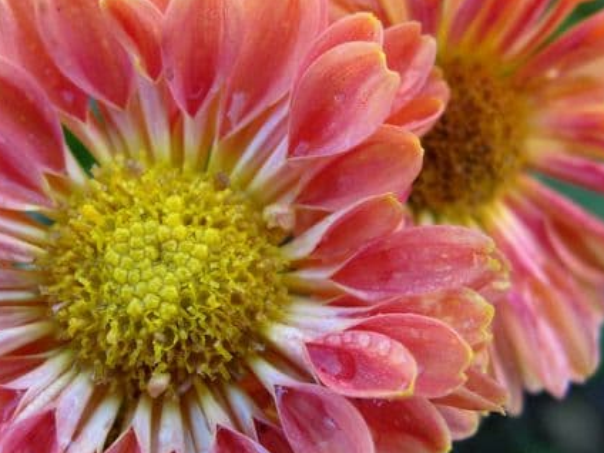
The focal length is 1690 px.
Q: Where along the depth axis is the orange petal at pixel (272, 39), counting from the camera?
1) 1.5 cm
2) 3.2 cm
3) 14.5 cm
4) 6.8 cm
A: 3) 14.5 cm
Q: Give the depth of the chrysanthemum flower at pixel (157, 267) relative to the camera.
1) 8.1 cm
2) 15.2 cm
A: 2) 15.2 cm
